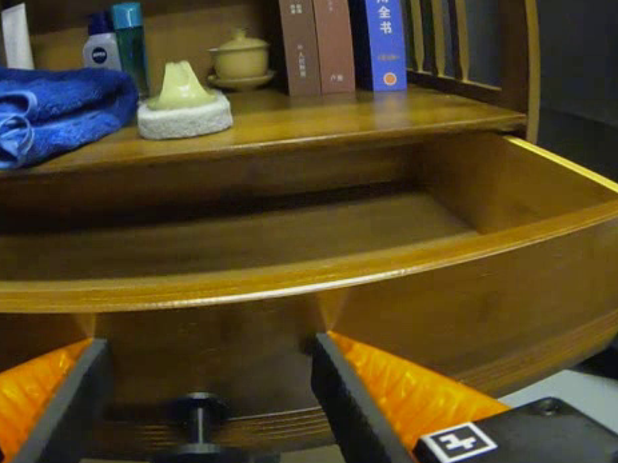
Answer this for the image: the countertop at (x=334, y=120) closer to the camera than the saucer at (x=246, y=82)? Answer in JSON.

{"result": true}

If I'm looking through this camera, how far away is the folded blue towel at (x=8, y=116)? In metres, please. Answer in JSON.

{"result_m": 0.252}

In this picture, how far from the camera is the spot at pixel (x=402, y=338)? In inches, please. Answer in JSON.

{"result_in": 6.3}

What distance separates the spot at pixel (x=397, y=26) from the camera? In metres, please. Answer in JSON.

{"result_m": 0.407}

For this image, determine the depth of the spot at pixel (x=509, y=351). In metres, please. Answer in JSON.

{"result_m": 0.183}

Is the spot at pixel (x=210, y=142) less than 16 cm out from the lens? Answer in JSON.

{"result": false}

